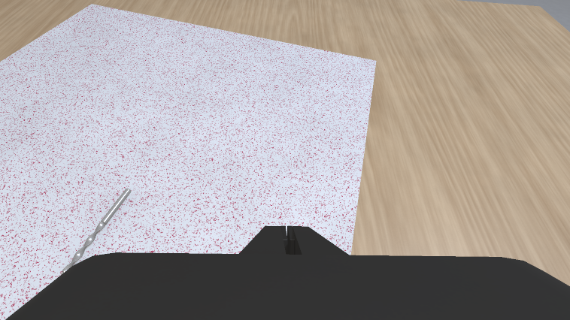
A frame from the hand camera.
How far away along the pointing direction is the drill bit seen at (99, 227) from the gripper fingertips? Approximately 9.4 cm
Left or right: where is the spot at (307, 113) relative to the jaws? Right
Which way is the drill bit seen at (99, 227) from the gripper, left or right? Left
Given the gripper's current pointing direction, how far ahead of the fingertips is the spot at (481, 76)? Approximately 28.6 cm
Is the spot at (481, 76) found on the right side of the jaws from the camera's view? Yes
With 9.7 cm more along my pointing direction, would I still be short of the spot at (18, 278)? No
